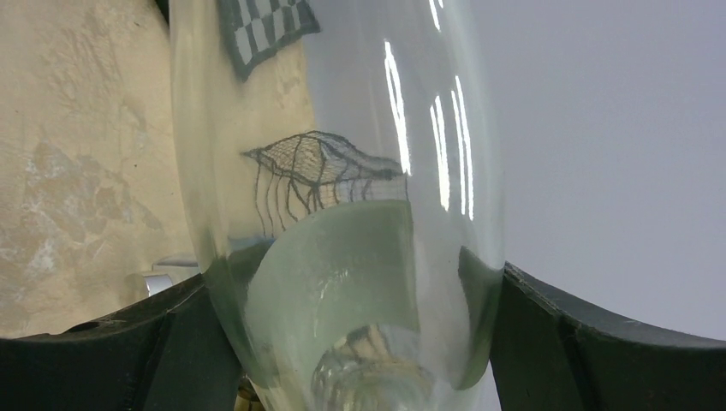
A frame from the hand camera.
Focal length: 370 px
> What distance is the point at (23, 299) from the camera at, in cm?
26.5 centimeters
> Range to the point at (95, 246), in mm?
311 millimeters
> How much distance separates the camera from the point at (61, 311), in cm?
28.4 centimeters
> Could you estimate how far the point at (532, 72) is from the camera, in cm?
55.7 centimeters
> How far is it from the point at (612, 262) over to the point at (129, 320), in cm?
66.4 centimeters
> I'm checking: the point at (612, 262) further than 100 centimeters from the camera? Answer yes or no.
no
